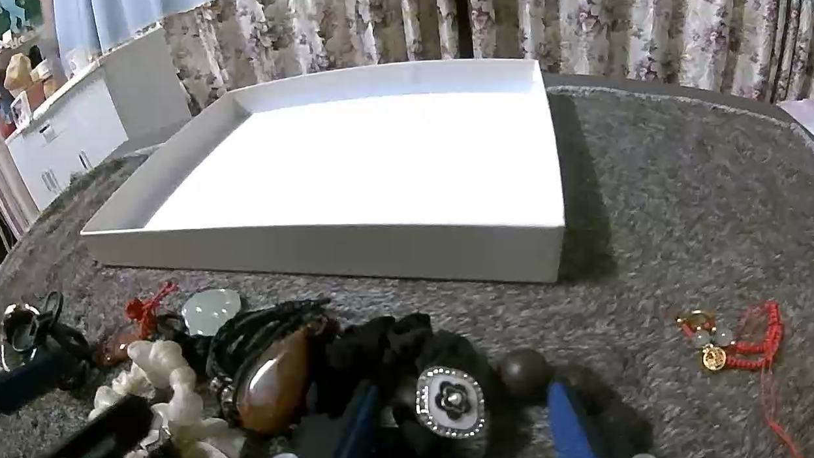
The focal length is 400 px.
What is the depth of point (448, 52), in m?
1.26
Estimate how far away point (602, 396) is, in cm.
13.5
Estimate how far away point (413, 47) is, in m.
1.25
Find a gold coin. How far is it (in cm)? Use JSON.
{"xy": [714, 358], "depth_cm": 14.1}
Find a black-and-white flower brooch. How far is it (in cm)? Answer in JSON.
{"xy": [452, 402], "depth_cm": 10.8}
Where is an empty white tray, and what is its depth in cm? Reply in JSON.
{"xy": [331, 258], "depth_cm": 18.3}
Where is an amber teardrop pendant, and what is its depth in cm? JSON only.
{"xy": [273, 389], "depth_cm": 12.0}
